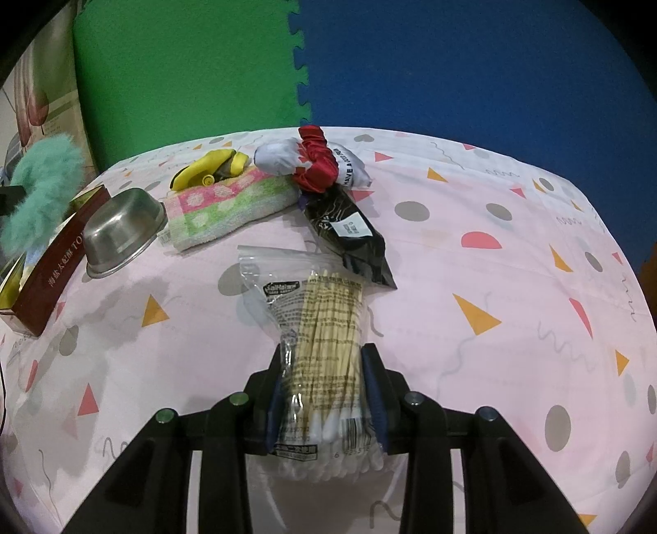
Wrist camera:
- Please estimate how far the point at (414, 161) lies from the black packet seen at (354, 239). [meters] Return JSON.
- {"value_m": 0.215}
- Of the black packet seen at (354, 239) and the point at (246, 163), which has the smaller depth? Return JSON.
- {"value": "black packet seen at (354, 239)"}
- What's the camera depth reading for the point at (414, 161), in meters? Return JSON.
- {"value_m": 0.279}
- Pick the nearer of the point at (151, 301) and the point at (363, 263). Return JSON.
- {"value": "point at (363, 263)"}
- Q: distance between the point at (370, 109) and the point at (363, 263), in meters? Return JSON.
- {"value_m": 0.358}
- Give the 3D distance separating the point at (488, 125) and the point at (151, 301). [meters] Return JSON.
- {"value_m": 0.510}
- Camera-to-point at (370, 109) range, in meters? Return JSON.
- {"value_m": 0.348}
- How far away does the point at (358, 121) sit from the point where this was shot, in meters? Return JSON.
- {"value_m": 0.371}
